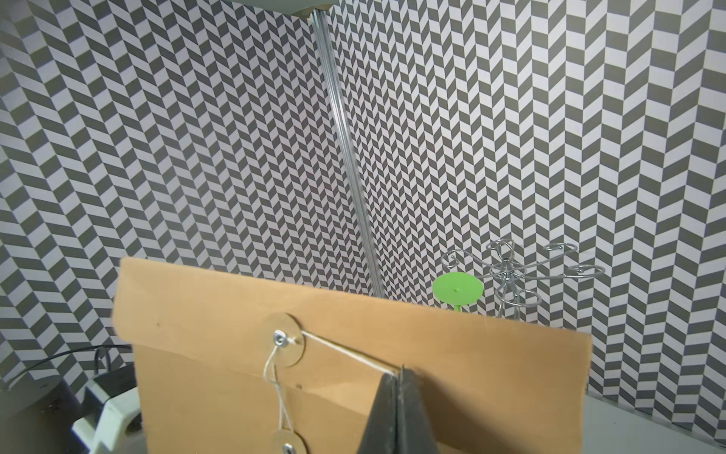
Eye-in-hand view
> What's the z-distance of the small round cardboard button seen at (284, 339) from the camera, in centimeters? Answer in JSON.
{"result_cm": 11.3}
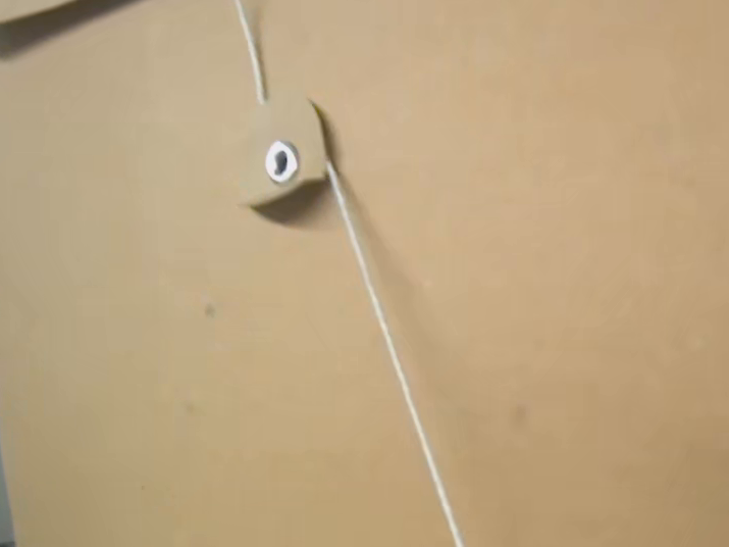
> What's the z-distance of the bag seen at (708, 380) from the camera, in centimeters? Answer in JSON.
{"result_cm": 8.6}
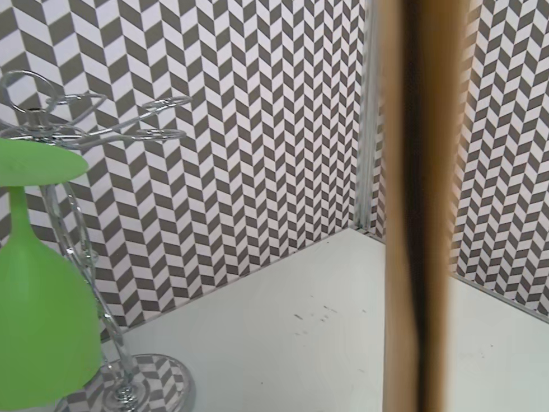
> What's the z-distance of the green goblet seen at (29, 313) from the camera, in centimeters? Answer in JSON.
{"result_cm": 33.0}
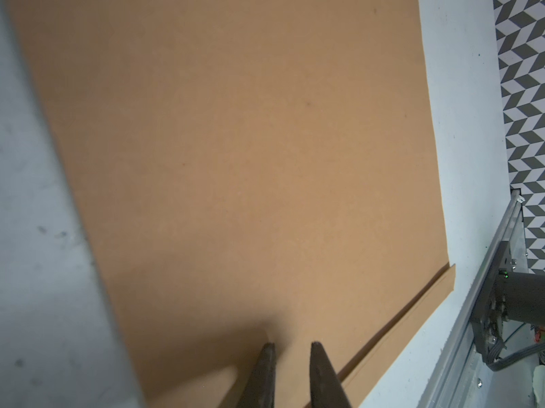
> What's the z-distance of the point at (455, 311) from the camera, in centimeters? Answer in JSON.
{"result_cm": 24.2}
